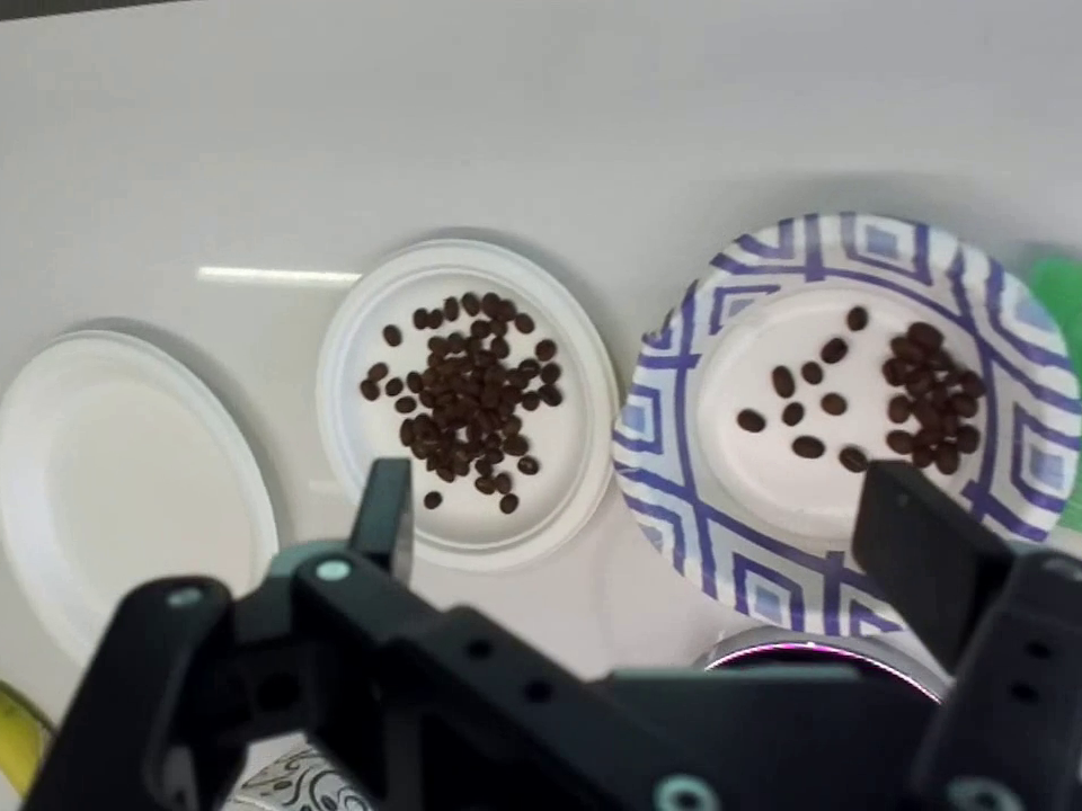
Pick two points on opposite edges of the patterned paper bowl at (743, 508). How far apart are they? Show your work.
True size ≈ 14.9 cm
Edge pixels: (648, 537), (1036, 301)
Size in the image = √((1036 − 648)² + (537 − 301)²) = 454 px
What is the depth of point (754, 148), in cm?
30.9
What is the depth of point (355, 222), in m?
0.391
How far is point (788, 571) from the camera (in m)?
0.315
